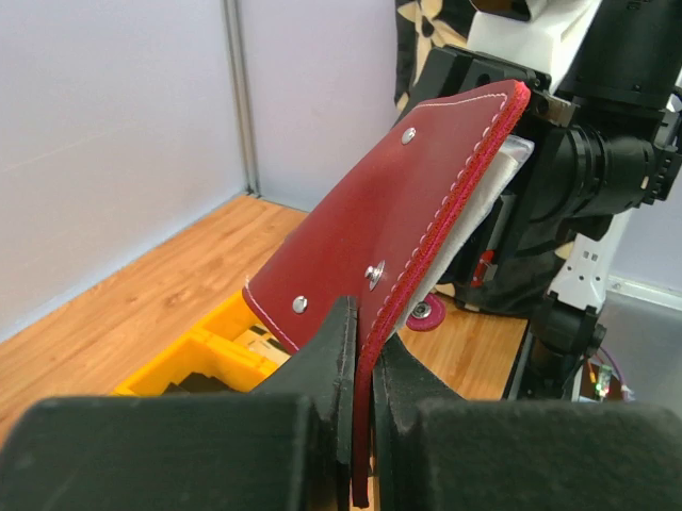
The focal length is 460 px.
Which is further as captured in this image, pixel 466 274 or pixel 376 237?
pixel 466 274

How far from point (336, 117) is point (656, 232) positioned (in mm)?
652

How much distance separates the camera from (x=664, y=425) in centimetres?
3.2

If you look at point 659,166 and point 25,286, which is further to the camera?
point 25,286

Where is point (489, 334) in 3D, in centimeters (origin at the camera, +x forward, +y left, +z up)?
(72.8, -24.1, -12.8)

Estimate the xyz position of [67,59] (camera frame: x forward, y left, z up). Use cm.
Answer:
(72.6, 41.7, 30.1)

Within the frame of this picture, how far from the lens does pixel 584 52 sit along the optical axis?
22.7cm

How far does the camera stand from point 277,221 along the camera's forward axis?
102.3 cm

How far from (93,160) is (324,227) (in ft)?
2.519

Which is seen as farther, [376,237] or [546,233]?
[546,233]

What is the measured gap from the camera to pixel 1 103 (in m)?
0.666

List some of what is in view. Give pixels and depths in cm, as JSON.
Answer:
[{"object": "card holder", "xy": [388, 212], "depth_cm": 14.2}]

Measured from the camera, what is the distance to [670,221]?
0.750 meters

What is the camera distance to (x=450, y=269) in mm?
219

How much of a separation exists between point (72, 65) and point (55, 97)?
5.7cm

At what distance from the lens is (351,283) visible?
142 mm

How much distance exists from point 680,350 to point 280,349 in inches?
24.77

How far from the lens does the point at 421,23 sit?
64.7cm
